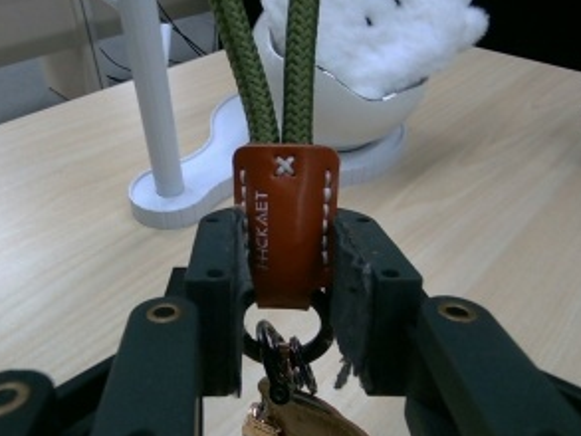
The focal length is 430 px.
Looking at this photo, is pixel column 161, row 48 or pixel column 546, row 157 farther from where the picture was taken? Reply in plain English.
Out of pixel column 161, row 48 and pixel column 546, row 157, the one further from the camera is pixel column 546, row 157.
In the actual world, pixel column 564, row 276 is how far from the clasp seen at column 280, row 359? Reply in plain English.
The Euclidean distance from pixel column 564, row 276 to the clasp seen at column 280, row 359 measures 9.5 inches.
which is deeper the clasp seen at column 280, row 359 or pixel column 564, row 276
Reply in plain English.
Checking the clasp seen at column 280, row 359 against pixel column 564, row 276, the farther from the camera turns out to be pixel column 564, row 276.
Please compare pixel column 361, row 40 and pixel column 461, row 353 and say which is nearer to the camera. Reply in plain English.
The nearer to the camera, of pixel column 361, row 40 and pixel column 461, row 353, is pixel column 461, row 353.
